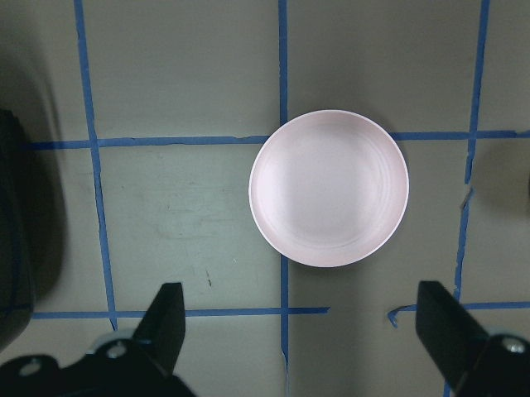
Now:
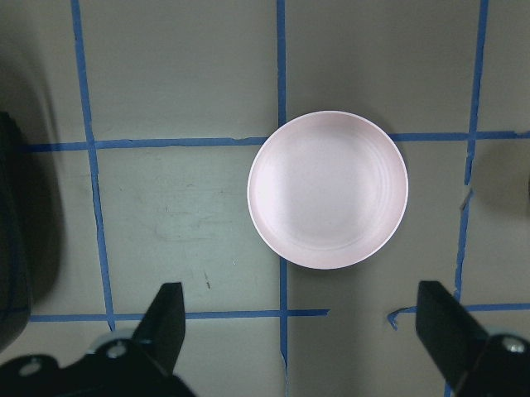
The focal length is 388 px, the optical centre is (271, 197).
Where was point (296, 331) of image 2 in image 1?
[297, 329]
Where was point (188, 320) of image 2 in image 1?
[189, 318]
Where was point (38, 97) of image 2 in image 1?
[41, 95]
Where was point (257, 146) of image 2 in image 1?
[259, 145]
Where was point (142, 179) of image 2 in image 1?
[144, 178]
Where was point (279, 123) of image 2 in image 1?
[281, 122]
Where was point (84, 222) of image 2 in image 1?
[86, 220]
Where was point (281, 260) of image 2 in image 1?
[282, 258]
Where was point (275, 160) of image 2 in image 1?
[276, 158]
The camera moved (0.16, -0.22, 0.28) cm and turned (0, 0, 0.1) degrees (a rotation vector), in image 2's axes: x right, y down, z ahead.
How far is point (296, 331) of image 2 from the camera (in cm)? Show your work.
Match in image 1: (297, 329)
Lens distortion: small
Corrected for the turn = (297, 329) rotated by (0, 0, -0.1) degrees = (297, 329)
Shift in y = 329 − 331 = -2 px, too small to triangulate
Depth ≈ 53.7 cm
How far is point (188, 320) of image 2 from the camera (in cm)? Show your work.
Match in image 1: (189, 318)
Lens distortion: small
Corrected for the turn = (189, 318) rotated by (0, 0, -0.1) degrees = (189, 318)
Shift in y = 318 − 320 = -2 px, too small to triangulate
Depth ≈ 53.2 cm
